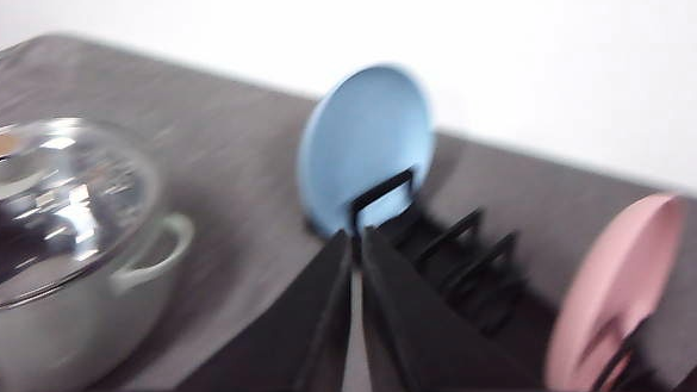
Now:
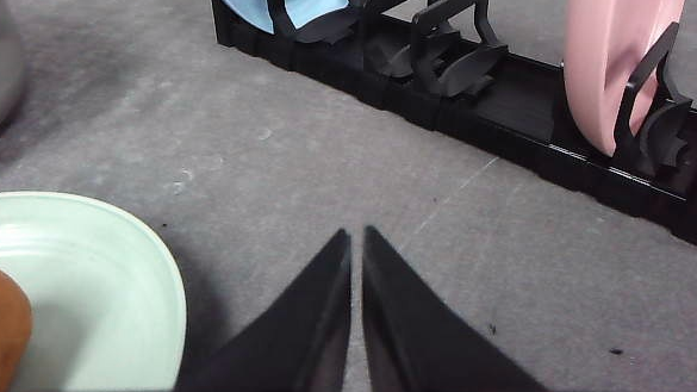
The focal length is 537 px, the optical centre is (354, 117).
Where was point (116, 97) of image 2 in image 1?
[232, 286]
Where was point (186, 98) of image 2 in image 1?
hidden
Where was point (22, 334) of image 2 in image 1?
out of view
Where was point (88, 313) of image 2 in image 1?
out of view
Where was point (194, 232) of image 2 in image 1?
out of view
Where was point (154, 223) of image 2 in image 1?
out of view
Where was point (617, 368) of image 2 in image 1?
out of view
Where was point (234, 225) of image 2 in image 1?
out of view
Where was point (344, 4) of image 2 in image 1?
[406, 209]
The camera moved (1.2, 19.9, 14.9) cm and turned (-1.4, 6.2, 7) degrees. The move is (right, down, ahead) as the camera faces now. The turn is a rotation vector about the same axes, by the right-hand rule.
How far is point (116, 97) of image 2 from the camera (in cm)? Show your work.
In image 1: (232, 286)
Lens distortion: small
Without the rotation = (232, 286) rotated by (1.4, -6.2, -7) degrees = (192, 294)
Shift in y = 294 - 97 = 197 px
Pixels from centre = 294 - 117 = 177 px
Depth = (focal length * move down - pixels from centre * move ahead) / shift = (537 * 19.9 - 177 * 14.9) / 197 = (10686.3 - 2637.3) / 197 = 8049 / 197 = 40.9 cm
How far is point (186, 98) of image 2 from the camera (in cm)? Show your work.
In image 1: hidden, so can't triangulate
Depth ≈ 41.1 cm
